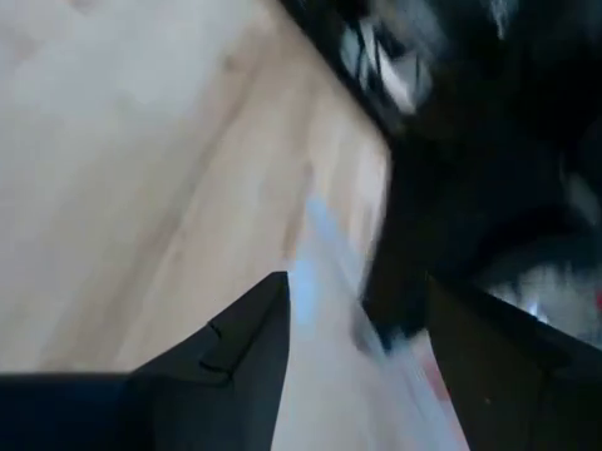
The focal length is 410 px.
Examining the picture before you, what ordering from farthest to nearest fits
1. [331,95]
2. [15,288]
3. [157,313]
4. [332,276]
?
[331,95], [332,276], [157,313], [15,288]

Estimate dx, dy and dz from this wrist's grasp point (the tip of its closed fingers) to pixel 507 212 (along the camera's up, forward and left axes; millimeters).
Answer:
(22, 12, -48)

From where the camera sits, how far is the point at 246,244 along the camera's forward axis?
1.068 feet

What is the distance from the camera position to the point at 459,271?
125mm

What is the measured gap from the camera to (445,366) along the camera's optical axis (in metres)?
0.091

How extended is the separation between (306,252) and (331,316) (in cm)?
6.6

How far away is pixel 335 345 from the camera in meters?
0.380

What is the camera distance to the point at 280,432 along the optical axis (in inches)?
11.92

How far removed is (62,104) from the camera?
0.240 metres

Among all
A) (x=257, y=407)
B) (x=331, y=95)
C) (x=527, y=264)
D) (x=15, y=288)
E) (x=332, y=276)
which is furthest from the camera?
(x=331, y=95)

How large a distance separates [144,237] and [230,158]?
0.351ft

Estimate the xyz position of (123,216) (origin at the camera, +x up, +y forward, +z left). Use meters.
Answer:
(0.006, 0.253, 0.108)

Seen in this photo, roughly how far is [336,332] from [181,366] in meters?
0.340

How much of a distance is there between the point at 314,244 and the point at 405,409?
0.213m

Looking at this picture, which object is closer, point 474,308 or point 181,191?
point 474,308

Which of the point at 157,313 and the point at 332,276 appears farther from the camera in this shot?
the point at 332,276

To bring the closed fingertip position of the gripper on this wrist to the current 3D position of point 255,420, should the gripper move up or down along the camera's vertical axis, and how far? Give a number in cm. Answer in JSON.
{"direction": "down", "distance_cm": 1.9}

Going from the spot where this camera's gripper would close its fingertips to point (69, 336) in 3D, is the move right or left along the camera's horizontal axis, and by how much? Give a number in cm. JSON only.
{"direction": "left", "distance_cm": 13.3}

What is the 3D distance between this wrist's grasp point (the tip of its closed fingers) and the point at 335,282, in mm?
299

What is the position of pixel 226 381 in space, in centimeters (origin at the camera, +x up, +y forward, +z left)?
(-2.3, 6.1, 1.1)

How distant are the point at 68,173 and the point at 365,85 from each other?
0.420 m

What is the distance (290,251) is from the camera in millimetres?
365

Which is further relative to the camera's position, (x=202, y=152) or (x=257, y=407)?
(x=202, y=152)

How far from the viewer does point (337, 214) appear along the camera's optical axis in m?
0.441

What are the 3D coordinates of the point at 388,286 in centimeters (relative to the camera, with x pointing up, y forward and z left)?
(-2.0, 13.6, -2.9)

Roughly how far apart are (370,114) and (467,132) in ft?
1.532

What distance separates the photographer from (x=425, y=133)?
5.20 inches
